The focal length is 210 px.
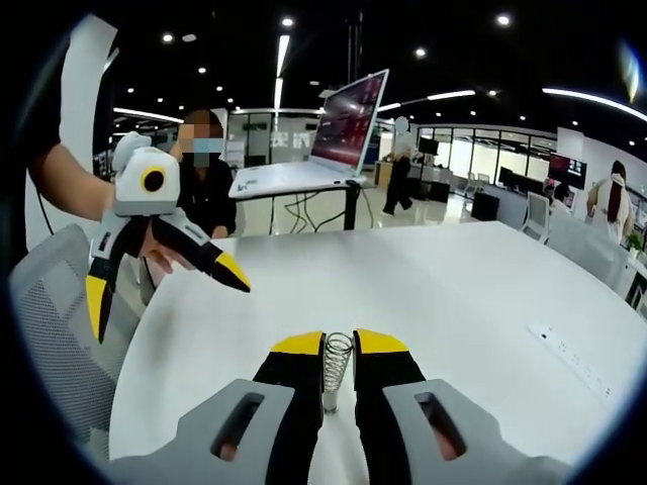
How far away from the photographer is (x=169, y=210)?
0.18m

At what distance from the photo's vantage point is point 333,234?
53.8cm

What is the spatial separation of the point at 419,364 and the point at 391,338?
15.7 cm

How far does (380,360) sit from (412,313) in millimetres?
232

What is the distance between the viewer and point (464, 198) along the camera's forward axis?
4641 mm

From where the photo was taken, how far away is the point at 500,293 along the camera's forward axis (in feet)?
1.01

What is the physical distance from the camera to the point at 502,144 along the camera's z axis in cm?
373.0

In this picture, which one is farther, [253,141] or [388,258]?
[253,141]

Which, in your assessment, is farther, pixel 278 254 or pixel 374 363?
pixel 278 254

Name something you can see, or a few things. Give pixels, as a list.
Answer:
- spring [336,362]

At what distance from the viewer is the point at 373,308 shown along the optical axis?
11.43 inches

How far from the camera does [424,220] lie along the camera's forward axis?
10.803 ft

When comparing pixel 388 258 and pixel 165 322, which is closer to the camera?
pixel 165 322

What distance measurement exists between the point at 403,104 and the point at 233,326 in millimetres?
6043

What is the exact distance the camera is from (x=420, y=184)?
4.49 metres

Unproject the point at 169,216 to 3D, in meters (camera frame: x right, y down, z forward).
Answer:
(-0.180, -0.024, 0.187)

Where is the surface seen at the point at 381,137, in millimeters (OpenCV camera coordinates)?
(1273, -2571, 4971)

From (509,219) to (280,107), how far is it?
20.073ft
